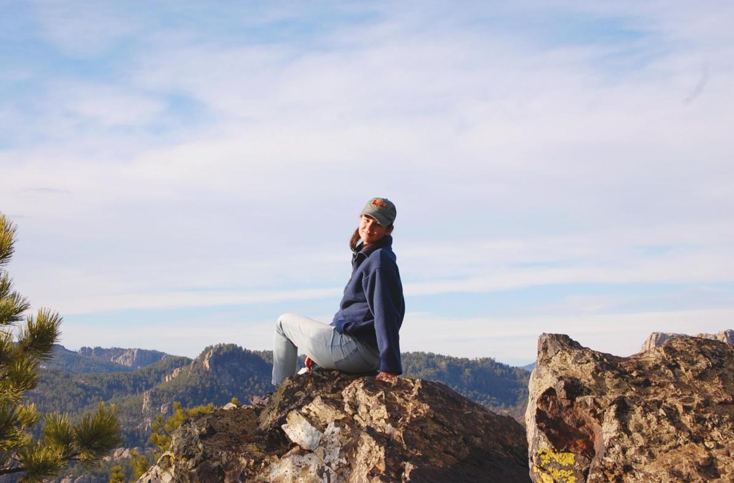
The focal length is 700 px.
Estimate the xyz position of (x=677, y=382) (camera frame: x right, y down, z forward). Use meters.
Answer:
(2.26, 1.03, 5.07)

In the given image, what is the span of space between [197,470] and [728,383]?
14.2 ft

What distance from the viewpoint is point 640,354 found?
5574mm

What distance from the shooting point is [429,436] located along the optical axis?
5824 mm

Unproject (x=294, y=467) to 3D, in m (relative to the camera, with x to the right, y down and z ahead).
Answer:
(-0.60, 1.85, 5.69)

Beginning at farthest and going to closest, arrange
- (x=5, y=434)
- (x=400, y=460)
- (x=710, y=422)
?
1. (x=5, y=434)
2. (x=400, y=460)
3. (x=710, y=422)

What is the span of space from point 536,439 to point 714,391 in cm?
131

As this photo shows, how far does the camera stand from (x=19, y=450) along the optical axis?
48.1 feet

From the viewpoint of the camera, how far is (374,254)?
6957mm

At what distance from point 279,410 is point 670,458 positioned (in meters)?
3.40

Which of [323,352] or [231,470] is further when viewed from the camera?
[323,352]

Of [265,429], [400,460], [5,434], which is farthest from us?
[5,434]

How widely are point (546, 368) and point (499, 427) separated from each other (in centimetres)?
148

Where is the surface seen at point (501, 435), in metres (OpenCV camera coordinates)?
(1.23, 1.78, 6.38)

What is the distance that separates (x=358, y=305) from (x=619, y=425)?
10.2 feet

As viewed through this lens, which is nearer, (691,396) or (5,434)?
(691,396)

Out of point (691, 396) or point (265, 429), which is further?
point (265, 429)

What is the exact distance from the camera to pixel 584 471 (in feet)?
15.4

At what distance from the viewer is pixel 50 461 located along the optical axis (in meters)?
14.6

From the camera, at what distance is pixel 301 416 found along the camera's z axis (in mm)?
6086

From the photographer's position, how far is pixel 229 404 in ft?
23.9

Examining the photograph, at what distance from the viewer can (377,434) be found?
5.65m

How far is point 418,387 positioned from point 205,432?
1996mm
